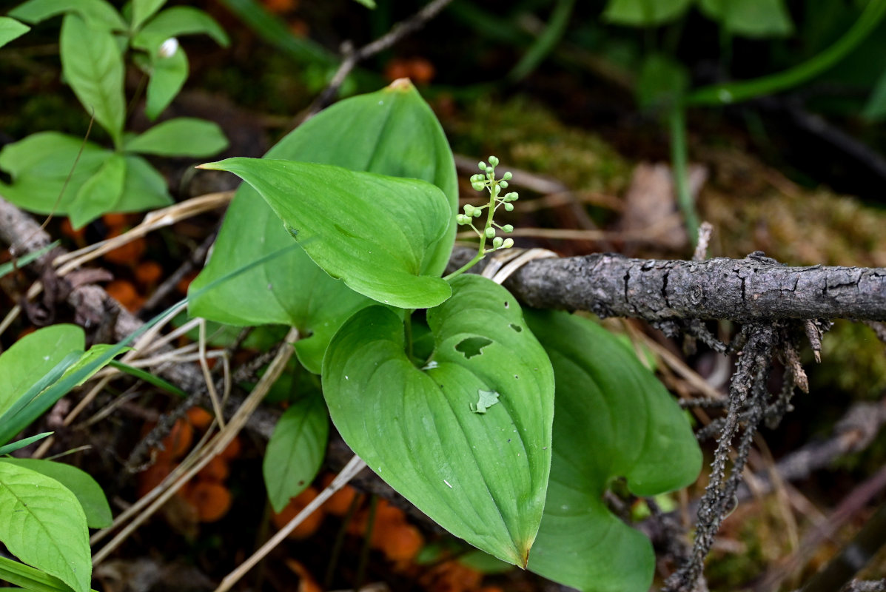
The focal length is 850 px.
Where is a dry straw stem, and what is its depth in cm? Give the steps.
Pixel: (212, 445)
Edge pixels: (98, 564), (297, 331)
Apparent span = √((297 - 98)² + (564 - 331)²) = 306 px
True span ≈ 6.8 cm
Depth = focal length × true span / apparent span = 850 × 6.8 / 306 = 18.9 cm
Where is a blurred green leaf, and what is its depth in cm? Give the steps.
Pixel: (94, 72)
Edge pixels: (72, 14), (118, 143)
Apparent span = √((118 - 72)² + (143 - 14)²) = 137 px
True span ≈ 3.5 cm
Depth = focal length × true span / apparent span = 850 × 3.5 / 137 = 21.7 cm
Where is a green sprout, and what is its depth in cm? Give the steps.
Pixel: (491, 209)
Edge pixels: (471, 267), (497, 158)
Apparent span = √((497 - 471)² + (267 - 158)²) = 112 px
True span ≈ 2.1 cm
Depth = focal length × true span / apparent span = 850 × 2.1 / 112 = 15.9 cm
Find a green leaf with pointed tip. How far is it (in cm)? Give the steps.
Pixel: (442, 416)
Edge pixels: (383, 308), (530, 547)
Apparent span = √((530 - 383)² + (547 - 308)²) = 281 px
True span ≈ 5.1 cm
Depth = focal length × true span / apparent span = 850 × 5.1 / 281 = 15.4 cm
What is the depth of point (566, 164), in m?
0.31
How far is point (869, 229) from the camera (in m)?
0.32
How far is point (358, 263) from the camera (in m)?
0.15
